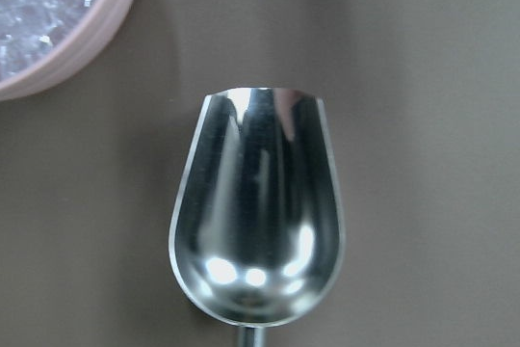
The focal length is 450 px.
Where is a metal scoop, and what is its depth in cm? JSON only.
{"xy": [255, 226], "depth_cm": 25.6}
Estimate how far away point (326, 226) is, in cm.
25.8
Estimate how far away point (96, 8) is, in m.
0.196
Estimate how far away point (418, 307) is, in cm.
28.0
